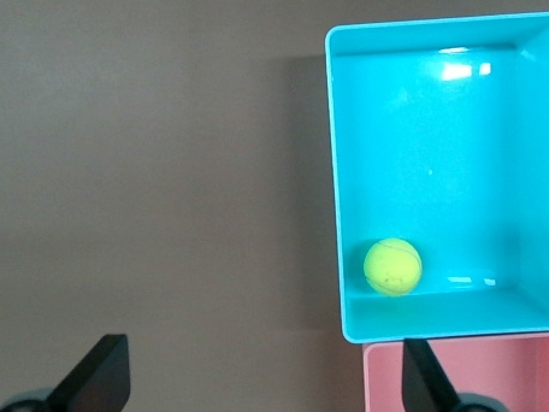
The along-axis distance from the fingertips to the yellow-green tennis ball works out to three hundred forty-three millimetres.
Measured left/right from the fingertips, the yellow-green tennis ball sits one hundred fifteen millimetres right.
